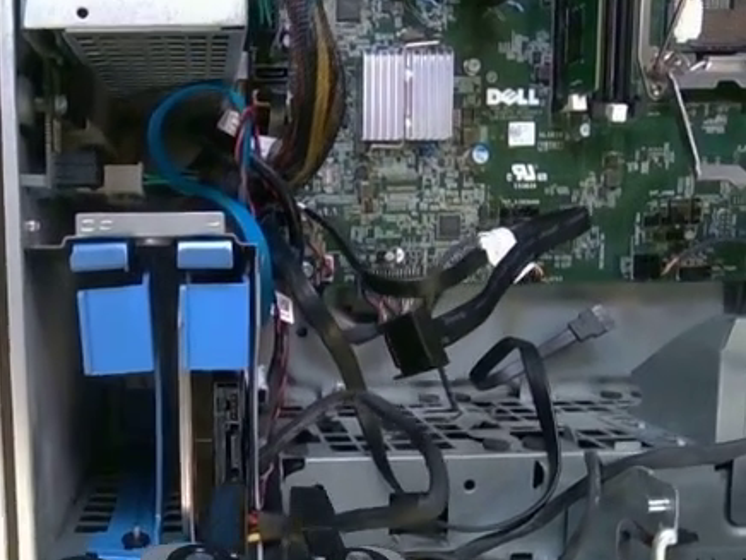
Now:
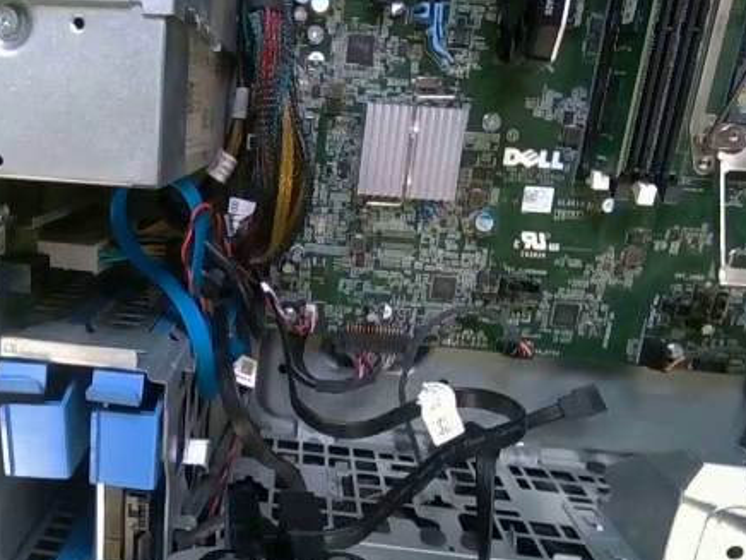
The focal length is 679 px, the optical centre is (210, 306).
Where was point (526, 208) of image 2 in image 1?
[512, 142]
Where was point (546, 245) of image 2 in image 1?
[535, 176]
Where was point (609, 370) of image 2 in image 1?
[607, 294]
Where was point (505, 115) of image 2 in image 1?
[483, 59]
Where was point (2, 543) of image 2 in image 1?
[54, 500]
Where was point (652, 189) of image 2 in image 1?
[623, 107]
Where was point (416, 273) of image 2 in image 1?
[422, 213]
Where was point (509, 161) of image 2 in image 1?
[491, 101]
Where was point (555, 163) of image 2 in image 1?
[531, 99]
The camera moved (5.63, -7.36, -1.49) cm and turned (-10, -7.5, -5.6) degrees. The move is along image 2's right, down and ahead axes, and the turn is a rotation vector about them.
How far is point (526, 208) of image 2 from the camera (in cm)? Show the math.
Match in image 1: (512, 142)
Lens distortion: small
With the camera's turn undone = (512, 142) rotated by (10, 7.5, 5.6) degrees = (672, 32)
Disparity in y = 32 - 208 = -176 px
Pixels from centre = 32 - 306 = -274 px
Depth = (focal length * move down - pixels from centre * move ahead) / disparity = (679 * (-7.36) - (-274) * (-1.49)) / (-176) = (-4997.44 - 408.26) / (-176) = -5405.7 / (-176) = 30.7 cm
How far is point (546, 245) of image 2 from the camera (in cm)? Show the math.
Match in image 1: (535, 176)
Lens distortion: small
With the camera's turn undone = (535, 176) rotated by (10, 7.5, 5.6) degrees = (691, 74)
Disparity in y = 74 - 245 = -171 px
Pixels from centre = 74 - 306 = -232 px
Depth = (focal length * move down - pixels from centre * move ahead) / disparity = (679 * (-7.36) - (-232) * (-1.49)) / (-171) = (-4997.44 - 345.68) / (-171) = -5343.12 / (-171) = 31.2 cm
